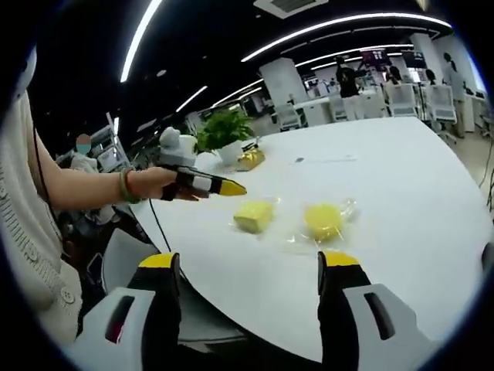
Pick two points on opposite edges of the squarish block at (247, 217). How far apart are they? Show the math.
Actual span ~ 9.9 cm
Edges: (233, 217), (272, 217)
Span in pixels = 272 - 233 = 39 px
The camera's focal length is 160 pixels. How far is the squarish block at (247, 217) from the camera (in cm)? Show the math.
Distance from the camera = focal length * actual span / span in pixels = 160 * 9.9 / 39 = 40.6 cm
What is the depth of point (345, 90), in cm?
205.8
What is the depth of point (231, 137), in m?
0.900
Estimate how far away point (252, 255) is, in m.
0.329
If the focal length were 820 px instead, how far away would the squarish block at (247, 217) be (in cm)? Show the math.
Distance from the camera = focal length * actual span / span in pixels = 820 * 9.9 / 39 = 208.2 cm
